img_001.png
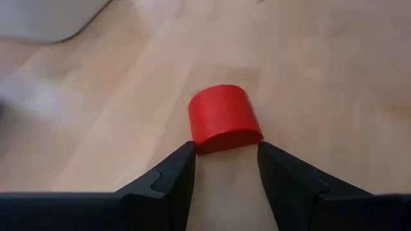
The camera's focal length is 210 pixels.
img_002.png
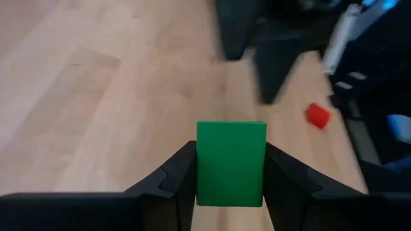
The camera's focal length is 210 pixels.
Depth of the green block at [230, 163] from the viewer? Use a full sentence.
The camera is separated from the green block at [230, 163] by 9.0 cm.
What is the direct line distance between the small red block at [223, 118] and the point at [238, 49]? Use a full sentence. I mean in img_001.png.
The segment joining the small red block at [223, 118] and the point at [238, 49] has a length of 7.6 cm.
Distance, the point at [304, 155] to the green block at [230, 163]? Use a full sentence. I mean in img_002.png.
The vector from the point at [304, 155] to the green block at [230, 163] has a length of 23.4 cm.
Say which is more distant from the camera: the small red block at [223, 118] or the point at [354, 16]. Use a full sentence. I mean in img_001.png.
Of the small red block at [223, 118] and the point at [354, 16], the one with the larger depth is the point at [354, 16].
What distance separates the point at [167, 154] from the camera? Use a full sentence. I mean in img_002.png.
The point at [167, 154] lies at roughly 21.0 cm from the camera.
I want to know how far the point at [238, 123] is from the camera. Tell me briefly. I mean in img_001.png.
The scene depth at the point at [238, 123] is 10.5 cm.
